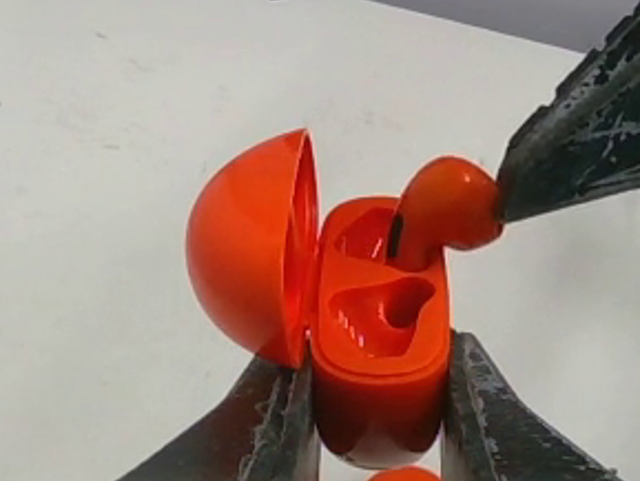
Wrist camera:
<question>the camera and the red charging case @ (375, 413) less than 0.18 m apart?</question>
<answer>yep</answer>
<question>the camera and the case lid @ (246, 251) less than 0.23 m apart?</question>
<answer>yep</answer>
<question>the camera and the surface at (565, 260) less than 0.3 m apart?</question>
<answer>nope</answer>
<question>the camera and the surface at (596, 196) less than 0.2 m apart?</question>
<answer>yep</answer>
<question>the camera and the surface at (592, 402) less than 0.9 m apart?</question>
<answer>yep</answer>
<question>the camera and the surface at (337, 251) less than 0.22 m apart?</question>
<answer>yep</answer>
